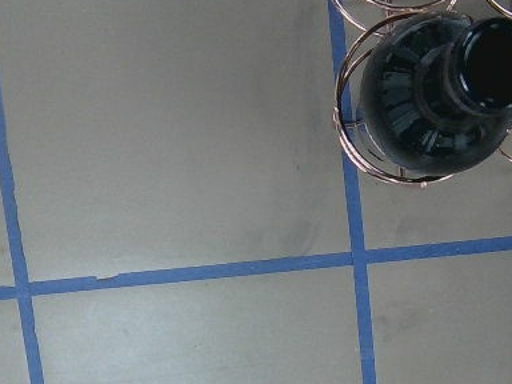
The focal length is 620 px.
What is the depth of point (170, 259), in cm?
44.4
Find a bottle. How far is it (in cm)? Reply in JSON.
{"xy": [450, 78], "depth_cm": 18.8}
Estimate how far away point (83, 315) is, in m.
0.449
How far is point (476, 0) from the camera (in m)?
0.420
